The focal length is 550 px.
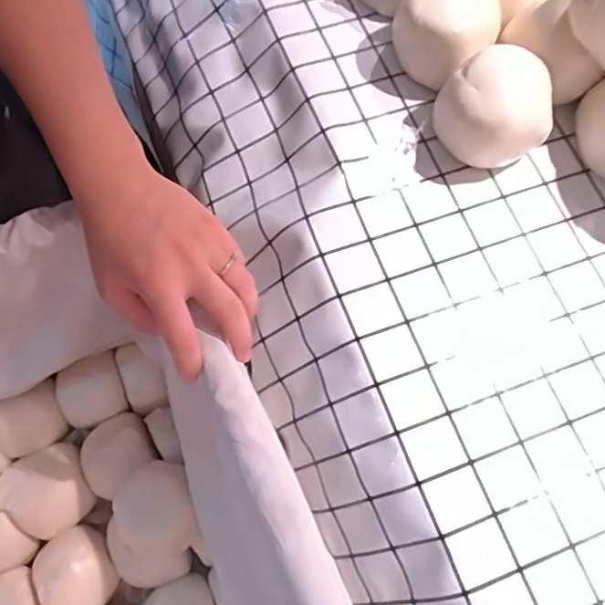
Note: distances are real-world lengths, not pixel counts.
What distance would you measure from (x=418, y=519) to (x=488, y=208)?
0.826 feet

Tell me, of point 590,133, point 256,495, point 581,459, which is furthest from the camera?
point 590,133

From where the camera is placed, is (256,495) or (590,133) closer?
(256,495)

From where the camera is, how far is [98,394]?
591mm

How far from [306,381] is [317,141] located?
0.209 m

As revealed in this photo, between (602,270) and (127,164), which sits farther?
(602,270)

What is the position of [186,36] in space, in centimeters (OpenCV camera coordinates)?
(-12.1, -27.7, 55.8)

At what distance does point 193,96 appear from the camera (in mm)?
553

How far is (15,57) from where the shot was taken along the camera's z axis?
1.023ft

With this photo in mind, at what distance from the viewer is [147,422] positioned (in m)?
0.581

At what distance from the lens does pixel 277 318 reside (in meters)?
0.457

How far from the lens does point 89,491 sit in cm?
56.0

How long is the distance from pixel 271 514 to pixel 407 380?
141 mm

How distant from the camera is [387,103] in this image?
1.642 ft

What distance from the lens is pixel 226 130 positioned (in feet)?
1.731

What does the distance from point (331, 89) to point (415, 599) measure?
0.417 m

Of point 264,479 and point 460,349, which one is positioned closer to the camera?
point 264,479

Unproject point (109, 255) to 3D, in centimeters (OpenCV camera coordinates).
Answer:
(-12.8, -3.1, 35.5)

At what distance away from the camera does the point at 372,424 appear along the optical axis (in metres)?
0.404

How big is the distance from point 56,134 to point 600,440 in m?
0.425

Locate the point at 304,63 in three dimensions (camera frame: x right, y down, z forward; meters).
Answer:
(0.001, -0.220, 0.502)

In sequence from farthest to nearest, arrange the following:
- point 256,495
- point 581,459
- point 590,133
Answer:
point 590,133
point 581,459
point 256,495

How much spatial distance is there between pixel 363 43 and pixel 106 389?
44.3 centimetres
